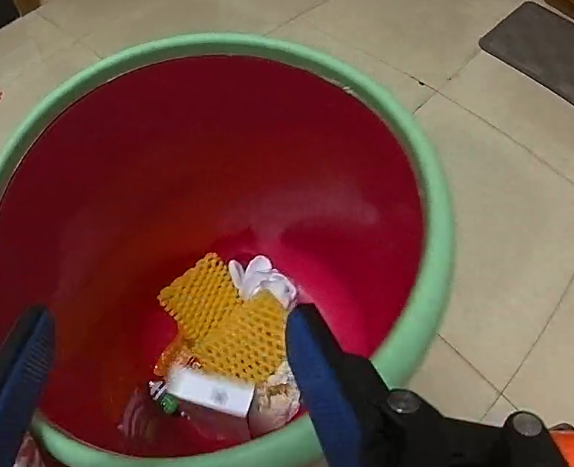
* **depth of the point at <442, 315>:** 6.3 inches
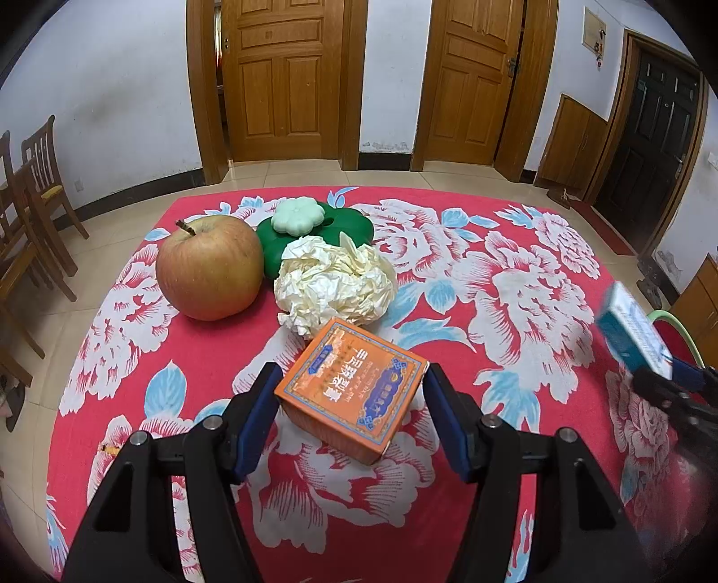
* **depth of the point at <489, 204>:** 12.0 inches
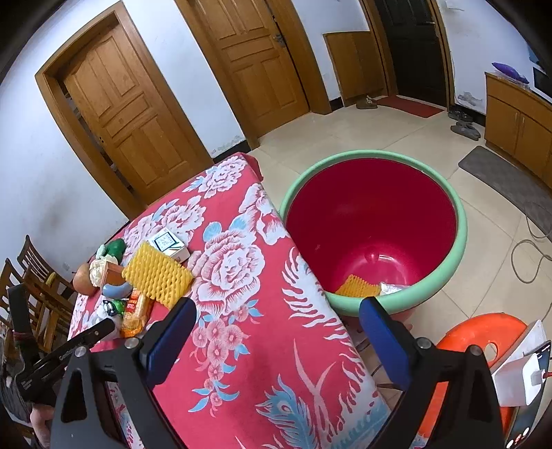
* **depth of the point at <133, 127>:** 56.3 inches
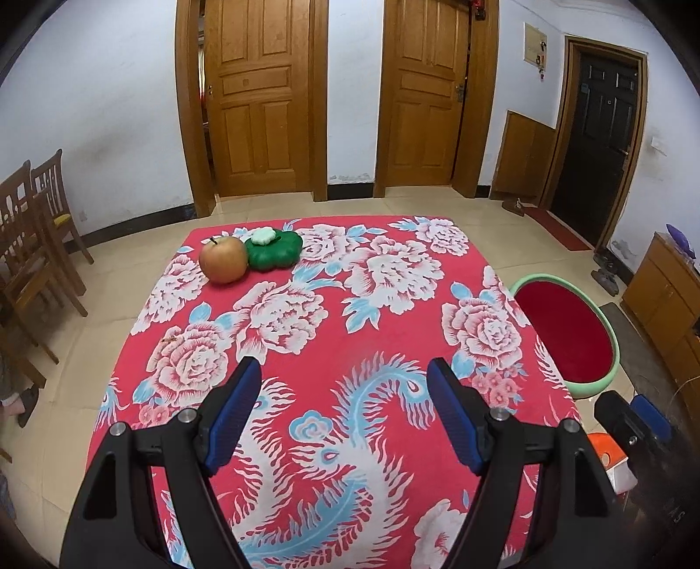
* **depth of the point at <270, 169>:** 74.6 inches
